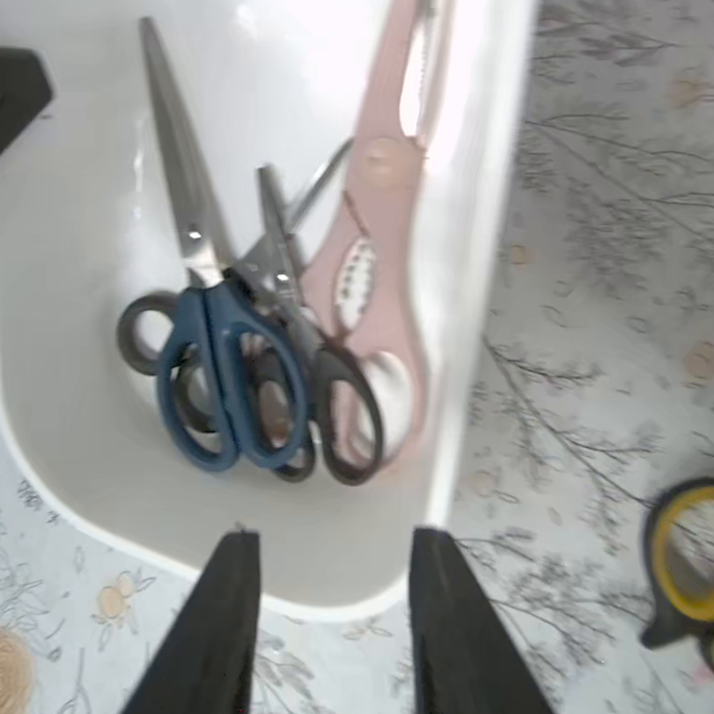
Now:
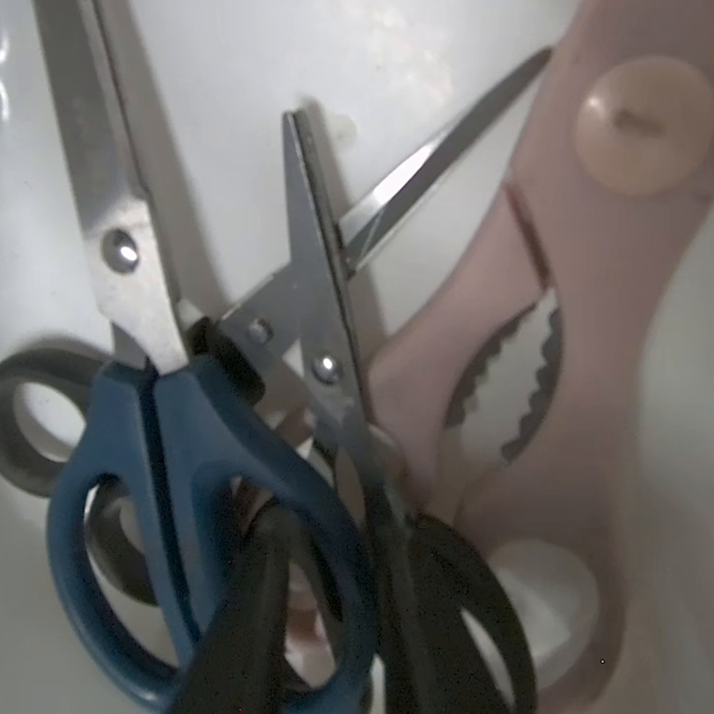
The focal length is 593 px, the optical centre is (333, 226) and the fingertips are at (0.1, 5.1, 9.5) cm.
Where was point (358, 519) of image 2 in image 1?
[301, 354]
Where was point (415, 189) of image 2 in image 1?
[311, 196]
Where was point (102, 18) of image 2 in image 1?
[183, 137]
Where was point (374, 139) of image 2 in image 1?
[293, 177]
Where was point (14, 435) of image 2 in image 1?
[134, 345]
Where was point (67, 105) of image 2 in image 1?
[171, 173]
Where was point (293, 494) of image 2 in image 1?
[272, 338]
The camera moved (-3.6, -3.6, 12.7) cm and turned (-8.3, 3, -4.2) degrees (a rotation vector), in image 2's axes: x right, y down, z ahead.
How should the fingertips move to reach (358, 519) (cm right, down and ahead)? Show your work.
Same point in image 1: (301, 354)
Lens distortion: small
With the camera's turn undone = (301, 354) rotated by (8.3, -3, 4.2) degrees = (265, 263)
Shift in y = 263 - 519 = -256 px
Pixels from centre = 263 - 226 = 37 px
Depth = (focal length * move down - pixels from centre * move ahead) / shift = (593 * (-3.6) - 37 * 12.7) / (-256) = (-2134.8 - 469.9) / (-256) = -2604.7 / (-256) = 10.2 cm
Right of the camera: about 0.4 cm
Down from the camera: about 4.7 cm
From the fingertips = (right, down, depth) - fingertips = (0.4, 4.7, 10.2) - (0.1, 5.1, 9.5) = (0.3, -0.4, 0.7) cm
Between the fingers? maybe
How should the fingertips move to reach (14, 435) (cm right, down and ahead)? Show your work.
Same point in image 1: (134, 345)
Lens distortion: small
With the camera's turn undone = (134, 345) rotated by (8.3, -3, 4.2) degrees = (97, 243)
Shift in y = 243 - 435 = -192 px
Pixels from centre = 243 - 226 = 17 px
Depth = (focal length * move down - pixels from centre * move ahead) / shift = (593 * (-3.6) - 17 * 12.7) / (-192) = (-2134.8 - 215.9) / (-192) = -2350.7 / (-192) = 12.2 cm
Right of the camera: about -6.6 cm
Down from the camera: about 4.0 cm
From the fingertips = (right, down, depth) - fingertips = (-6.6, 4.0, 12.2) - (0.1, 5.1, 9.5) = (-6.7, -1.1, 2.7) cm
Between the fingers? no
